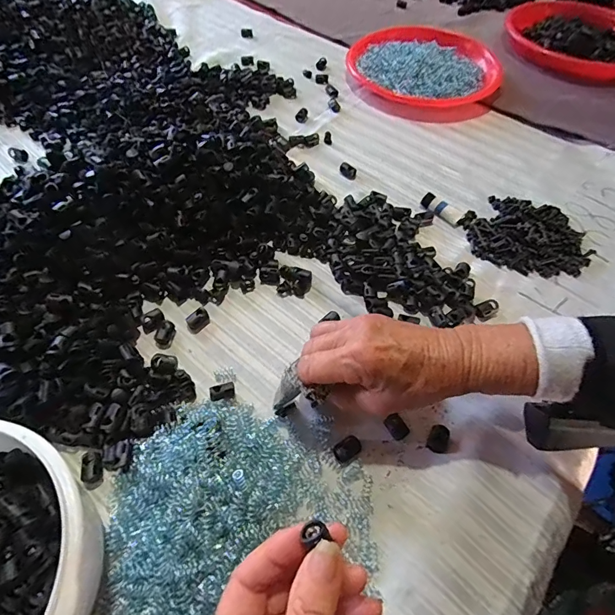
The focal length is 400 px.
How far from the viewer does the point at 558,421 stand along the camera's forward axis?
277 millimetres

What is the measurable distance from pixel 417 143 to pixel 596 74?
282mm

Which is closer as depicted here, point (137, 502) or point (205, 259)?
point (137, 502)

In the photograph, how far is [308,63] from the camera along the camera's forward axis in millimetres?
627

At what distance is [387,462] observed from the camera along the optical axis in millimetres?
305

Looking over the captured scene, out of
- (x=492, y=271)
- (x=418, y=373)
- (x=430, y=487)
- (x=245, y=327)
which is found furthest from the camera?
(x=492, y=271)

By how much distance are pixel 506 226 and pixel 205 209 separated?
0.313 meters

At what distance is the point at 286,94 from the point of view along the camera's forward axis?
572mm

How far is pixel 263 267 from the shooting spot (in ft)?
1.297

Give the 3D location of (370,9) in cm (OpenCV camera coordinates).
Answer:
(12.1, -57.4, 76.9)

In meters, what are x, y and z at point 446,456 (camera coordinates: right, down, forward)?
(0.106, 0.113, 0.304)

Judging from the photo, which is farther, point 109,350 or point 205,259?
point 205,259

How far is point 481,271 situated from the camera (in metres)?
0.402

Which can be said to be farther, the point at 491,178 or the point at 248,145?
the point at 491,178

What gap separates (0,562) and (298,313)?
0.866 feet

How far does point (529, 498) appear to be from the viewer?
28.8cm

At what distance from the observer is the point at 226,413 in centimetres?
31.2

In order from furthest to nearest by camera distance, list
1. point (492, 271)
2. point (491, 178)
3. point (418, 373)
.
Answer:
point (491, 178), point (492, 271), point (418, 373)

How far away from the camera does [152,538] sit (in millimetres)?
252

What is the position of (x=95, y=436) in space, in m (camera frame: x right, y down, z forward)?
(-0.156, 0.094, 0.293)

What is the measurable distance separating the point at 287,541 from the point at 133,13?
2.613 feet

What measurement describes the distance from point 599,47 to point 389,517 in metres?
0.716

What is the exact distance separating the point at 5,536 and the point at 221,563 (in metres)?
0.125
